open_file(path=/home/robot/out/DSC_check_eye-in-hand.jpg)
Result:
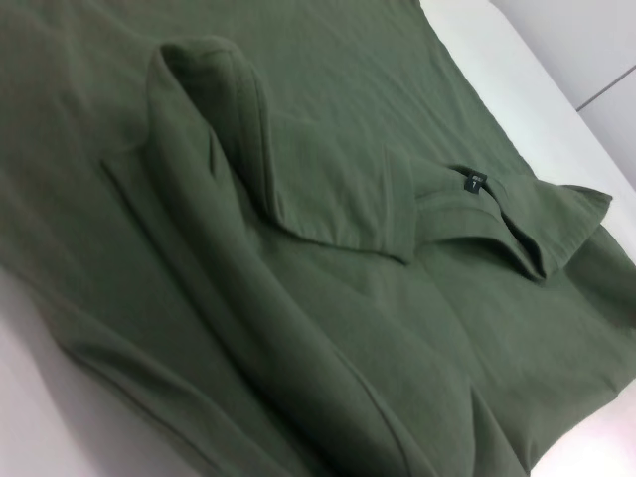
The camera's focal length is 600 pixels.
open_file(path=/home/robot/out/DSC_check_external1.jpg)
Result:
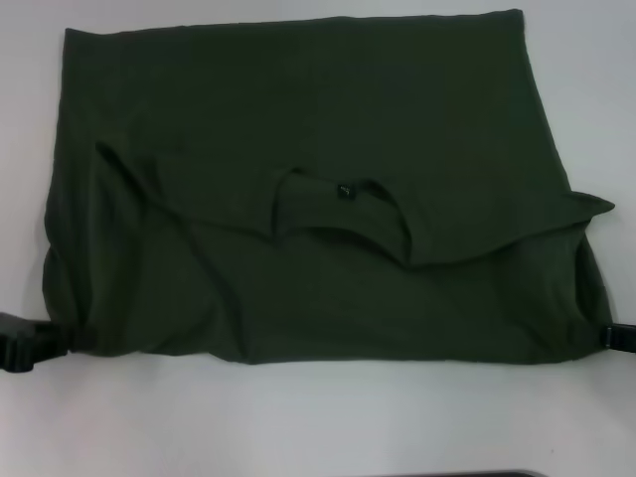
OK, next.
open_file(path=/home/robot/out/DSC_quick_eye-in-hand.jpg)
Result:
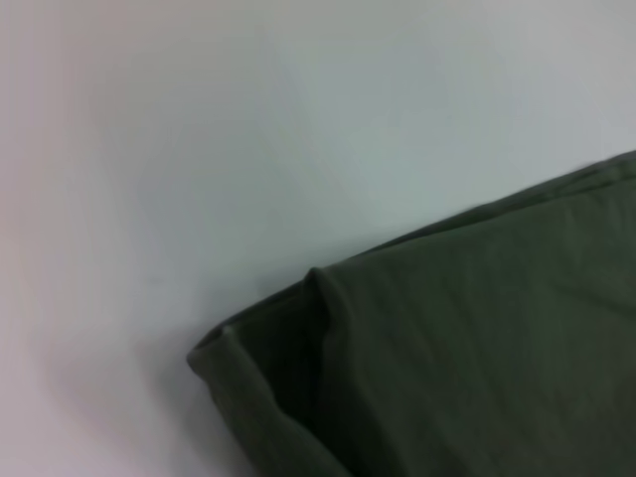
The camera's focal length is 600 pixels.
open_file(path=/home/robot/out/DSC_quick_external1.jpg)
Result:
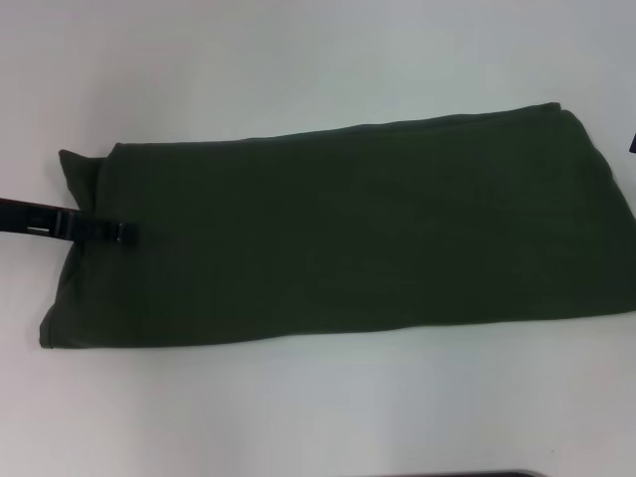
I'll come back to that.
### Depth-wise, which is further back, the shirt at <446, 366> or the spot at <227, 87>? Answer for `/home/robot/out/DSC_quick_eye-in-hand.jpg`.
It would be the spot at <227, 87>.

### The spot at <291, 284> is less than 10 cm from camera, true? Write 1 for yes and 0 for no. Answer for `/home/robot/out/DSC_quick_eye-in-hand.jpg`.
0

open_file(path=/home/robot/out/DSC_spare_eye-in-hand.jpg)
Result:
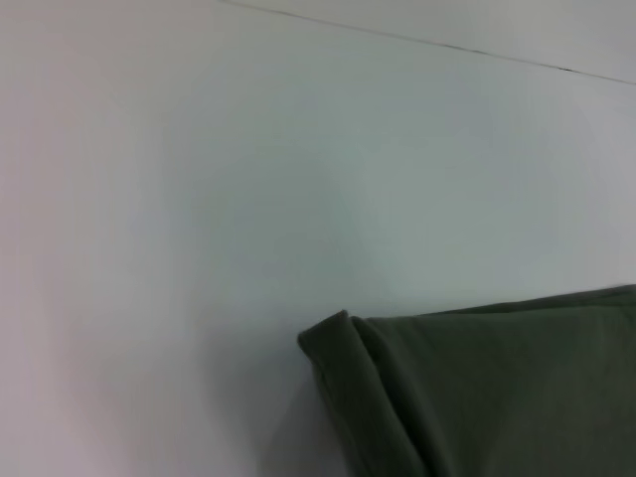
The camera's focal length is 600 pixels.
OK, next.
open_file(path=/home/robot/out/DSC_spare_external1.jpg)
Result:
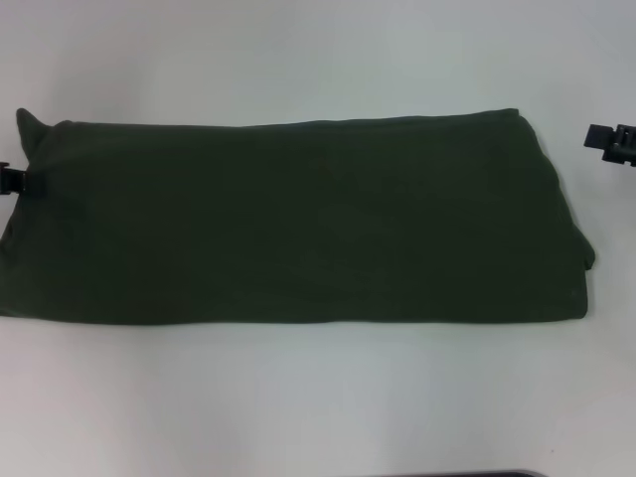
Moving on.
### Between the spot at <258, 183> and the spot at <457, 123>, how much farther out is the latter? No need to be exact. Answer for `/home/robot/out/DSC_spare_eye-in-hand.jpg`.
It's 11 cm farther away.

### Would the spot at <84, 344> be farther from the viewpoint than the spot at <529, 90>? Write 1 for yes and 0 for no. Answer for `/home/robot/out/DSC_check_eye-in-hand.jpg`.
0

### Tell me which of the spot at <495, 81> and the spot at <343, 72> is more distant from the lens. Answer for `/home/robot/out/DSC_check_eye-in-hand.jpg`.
I think the spot at <495, 81>.

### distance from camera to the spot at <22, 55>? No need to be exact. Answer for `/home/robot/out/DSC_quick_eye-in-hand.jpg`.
Its depth is about 23 cm.

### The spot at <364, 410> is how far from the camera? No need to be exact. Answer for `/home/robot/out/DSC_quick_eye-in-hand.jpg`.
Its depth is about 21 cm.

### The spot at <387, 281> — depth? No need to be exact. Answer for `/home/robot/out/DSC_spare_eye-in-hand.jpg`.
31 cm.

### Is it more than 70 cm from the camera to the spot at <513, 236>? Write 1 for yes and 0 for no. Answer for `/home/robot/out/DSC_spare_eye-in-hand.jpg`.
0

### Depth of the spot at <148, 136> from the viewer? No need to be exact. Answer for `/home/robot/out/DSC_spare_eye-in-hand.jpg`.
Its depth is about 29 cm.

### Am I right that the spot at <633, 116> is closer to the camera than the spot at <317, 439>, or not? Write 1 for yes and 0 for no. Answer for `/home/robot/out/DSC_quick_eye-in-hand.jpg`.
0

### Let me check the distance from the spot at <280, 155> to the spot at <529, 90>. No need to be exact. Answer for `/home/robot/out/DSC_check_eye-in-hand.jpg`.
54 cm or so.

